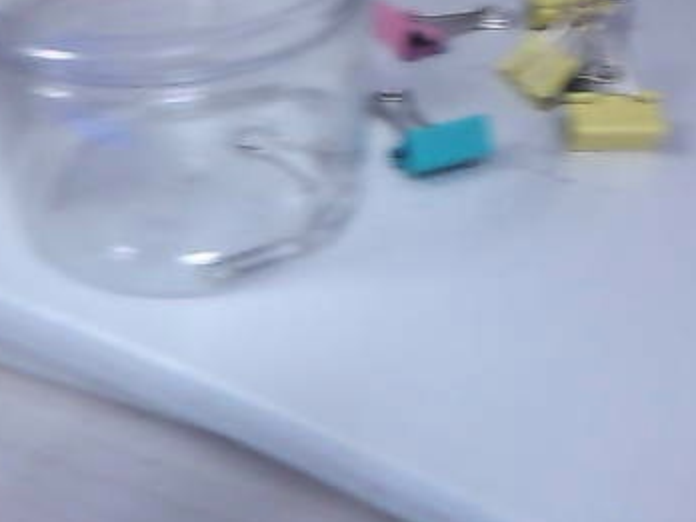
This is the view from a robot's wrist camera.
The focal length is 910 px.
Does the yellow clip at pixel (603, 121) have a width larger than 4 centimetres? no
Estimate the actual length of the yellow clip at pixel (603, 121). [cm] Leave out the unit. 2.8
